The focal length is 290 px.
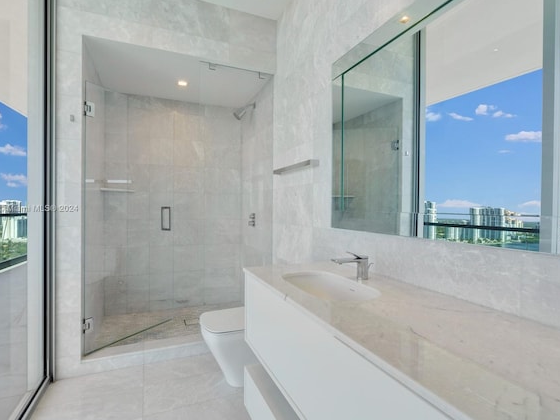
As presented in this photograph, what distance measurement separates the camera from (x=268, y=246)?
2.60m

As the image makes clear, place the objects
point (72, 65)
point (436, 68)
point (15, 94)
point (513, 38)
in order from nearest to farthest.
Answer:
1. point (513, 38)
2. point (436, 68)
3. point (15, 94)
4. point (72, 65)

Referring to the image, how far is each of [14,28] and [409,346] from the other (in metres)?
2.19

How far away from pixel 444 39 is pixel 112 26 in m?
2.07

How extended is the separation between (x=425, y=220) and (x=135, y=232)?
2369 millimetres

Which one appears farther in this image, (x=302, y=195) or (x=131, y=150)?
(x=131, y=150)

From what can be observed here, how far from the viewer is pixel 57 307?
1.88 metres

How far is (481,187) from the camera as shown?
98 centimetres

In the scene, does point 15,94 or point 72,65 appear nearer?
point 15,94

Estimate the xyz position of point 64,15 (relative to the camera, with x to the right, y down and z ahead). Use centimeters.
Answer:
(-141, -127, 184)

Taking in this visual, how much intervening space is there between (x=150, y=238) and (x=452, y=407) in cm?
262

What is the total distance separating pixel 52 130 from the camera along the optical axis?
182 centimetres

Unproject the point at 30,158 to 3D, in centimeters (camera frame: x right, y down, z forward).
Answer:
(-145, -30, 163)

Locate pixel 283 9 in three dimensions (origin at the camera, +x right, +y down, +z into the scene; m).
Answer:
(0.03, -1.62, 2.34)

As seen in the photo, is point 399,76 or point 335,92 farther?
point 335,92

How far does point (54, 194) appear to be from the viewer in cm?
184

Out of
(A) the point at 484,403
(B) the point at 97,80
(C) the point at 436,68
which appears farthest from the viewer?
(B) the point at 97,80

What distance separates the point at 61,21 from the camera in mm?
1830

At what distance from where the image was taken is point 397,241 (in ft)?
4.25

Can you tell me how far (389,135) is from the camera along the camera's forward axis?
1374 millimetres

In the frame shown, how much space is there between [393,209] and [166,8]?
216 cm

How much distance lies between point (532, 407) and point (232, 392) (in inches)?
67.7

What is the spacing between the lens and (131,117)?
2.52 metres
